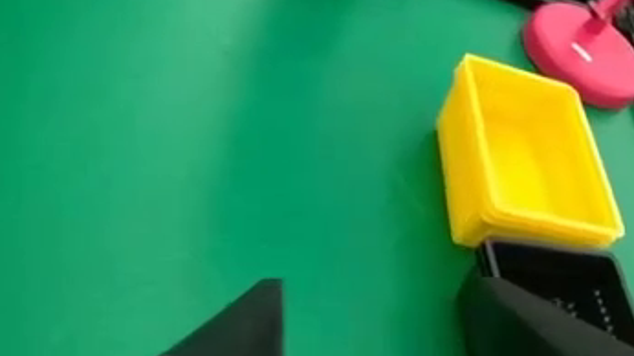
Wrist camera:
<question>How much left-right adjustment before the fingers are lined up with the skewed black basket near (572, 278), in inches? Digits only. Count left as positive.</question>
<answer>-6.6</answer>
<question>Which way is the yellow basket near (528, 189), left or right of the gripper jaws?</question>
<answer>right</answer>
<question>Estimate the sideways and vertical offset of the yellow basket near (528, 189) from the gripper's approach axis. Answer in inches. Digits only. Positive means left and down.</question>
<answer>[-6.2, 4.4]</answer>
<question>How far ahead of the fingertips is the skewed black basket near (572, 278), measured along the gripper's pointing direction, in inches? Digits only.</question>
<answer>11.1</answer>
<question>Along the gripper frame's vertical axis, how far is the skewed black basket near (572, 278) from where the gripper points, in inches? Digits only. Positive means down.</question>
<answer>5.8</answer>
